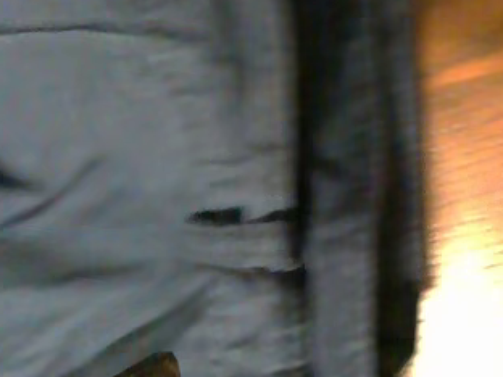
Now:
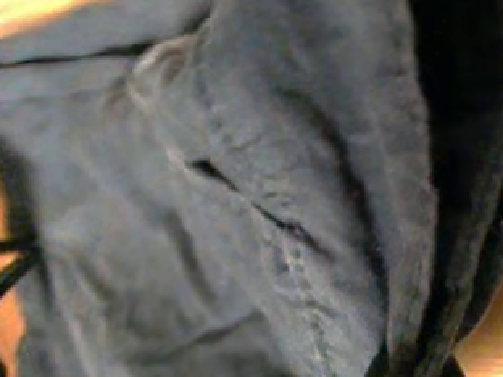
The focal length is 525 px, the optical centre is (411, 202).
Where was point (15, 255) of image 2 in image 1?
out of view
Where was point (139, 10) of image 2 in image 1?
out of view
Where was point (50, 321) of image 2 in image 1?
out of view
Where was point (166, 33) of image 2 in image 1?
out of view
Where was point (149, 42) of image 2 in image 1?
out of view
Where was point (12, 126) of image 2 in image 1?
out of view
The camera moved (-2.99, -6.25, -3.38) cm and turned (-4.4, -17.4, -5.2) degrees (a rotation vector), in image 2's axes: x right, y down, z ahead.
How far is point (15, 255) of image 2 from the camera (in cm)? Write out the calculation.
Match in image 1: out of view, so can't triangulate
Estimated depth ≈ 40.1 cm
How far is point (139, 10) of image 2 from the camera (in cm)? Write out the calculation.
Match in image 1: out of view, so can't triangulate
Estimated depth ≈ 29.5 cm
